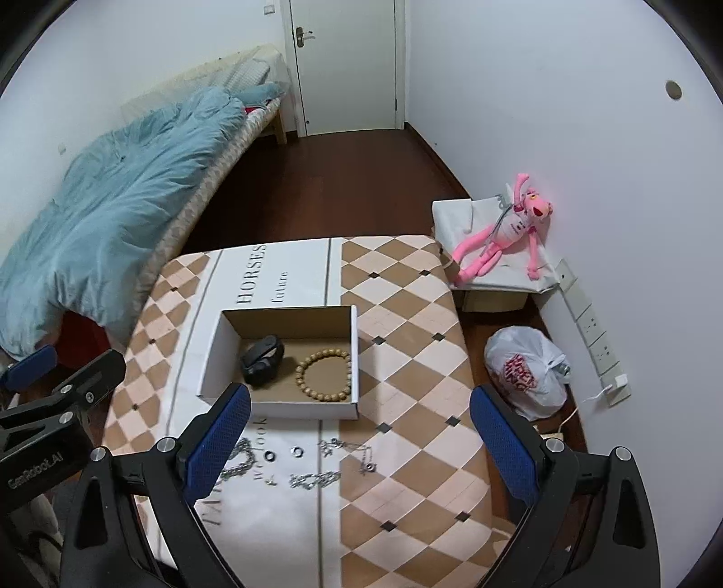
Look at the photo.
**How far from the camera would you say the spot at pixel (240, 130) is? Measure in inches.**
Close to 41.3 inches.

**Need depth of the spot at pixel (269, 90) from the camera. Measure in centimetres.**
140.6 centimetres.

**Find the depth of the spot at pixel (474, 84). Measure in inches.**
Its depth is about 33.6 inches.

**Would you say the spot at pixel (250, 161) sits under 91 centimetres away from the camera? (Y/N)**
N

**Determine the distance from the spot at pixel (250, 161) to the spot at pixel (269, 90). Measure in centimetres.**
Roughly 60.6 centimetres.

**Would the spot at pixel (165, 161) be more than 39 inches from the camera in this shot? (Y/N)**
N

